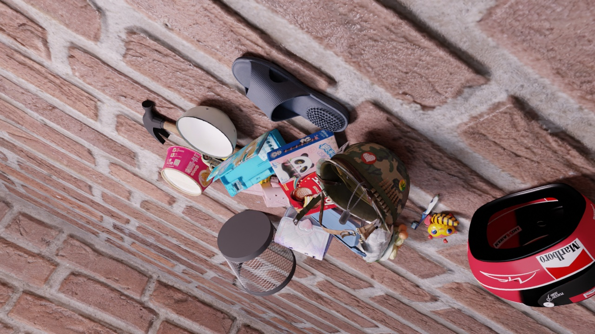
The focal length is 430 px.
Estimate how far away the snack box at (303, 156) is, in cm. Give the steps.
Edge pixels: (273, 170), (336, 142)
Actual span ≈ 15.4 cm
Span in pixels = sqrt((336 - 273)^2 + (170 - 142)^2) = 69 px
Depth = focal length * actual span / span in pixels = 430 * 15.4 / 69 = 96.0 cm
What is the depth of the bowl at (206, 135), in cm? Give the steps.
Edge pixels: (178, 131), (236, 131)
Actual span ≈ 14.3 cm
Span in pixels = 236 - 178 = 58 px
Depth = focal length * actual span / span in pixels = 430 * 14.3 / 58 = 106.0 cm
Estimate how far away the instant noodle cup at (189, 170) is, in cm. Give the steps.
Edge pixels: (160, 171), (210, 171)
Actual span ≈ 15.3 cm
Span in pixels = 210 - 160 = 50 px
Depth = focal length * actual span / span in pixels = 430 * 15.3 / 50 = 131.6 cm
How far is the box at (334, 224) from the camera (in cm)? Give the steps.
Edge pixels: (310, 215), (366, 255)
Actual span ≈ 18.6 cm
Span in pixels = sqrt((366 - 310)^2 + (255 - 215)^2) = 69 px
Depth = focal length * actual span / span in pixels = 430 * 18.6 / 69 = 115.9 cm
